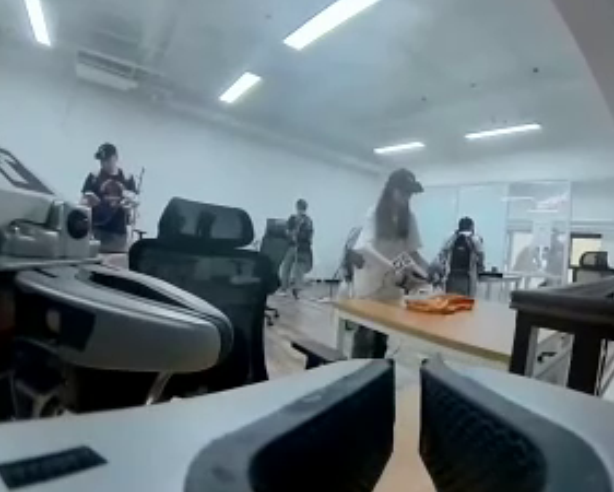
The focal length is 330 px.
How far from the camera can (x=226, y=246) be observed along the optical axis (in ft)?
4.20

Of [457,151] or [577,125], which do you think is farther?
[457,151]

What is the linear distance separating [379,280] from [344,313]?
0.46 m

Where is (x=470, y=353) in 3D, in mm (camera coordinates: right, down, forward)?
(531, 381, 1010)

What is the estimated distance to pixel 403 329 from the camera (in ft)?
4.15

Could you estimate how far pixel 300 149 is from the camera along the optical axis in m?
6.21

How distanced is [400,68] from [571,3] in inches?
131.21

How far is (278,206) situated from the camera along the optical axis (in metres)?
6.05

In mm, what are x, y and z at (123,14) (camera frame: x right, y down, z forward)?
(-2439, -2678, 3444)

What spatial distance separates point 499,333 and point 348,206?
5.55 metres

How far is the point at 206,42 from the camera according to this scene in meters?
4.01

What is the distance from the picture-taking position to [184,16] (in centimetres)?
348.5

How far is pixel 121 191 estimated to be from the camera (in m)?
3.01

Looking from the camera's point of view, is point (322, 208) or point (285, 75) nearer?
point (285, 75)

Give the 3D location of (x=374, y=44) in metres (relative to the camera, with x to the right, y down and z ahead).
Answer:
(0.725, -2.459, 3.530)

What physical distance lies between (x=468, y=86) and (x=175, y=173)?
15.310ft

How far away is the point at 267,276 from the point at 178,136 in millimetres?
4745

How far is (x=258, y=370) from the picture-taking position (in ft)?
4.11

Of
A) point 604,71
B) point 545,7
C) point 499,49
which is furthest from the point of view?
point 499,49

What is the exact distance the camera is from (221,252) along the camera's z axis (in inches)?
50.05

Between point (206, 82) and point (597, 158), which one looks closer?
point (597, 158)

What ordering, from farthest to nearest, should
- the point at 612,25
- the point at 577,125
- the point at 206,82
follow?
the point at 206,82 → the point at 577,125 → the point at 612,25

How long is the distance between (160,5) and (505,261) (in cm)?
580.0
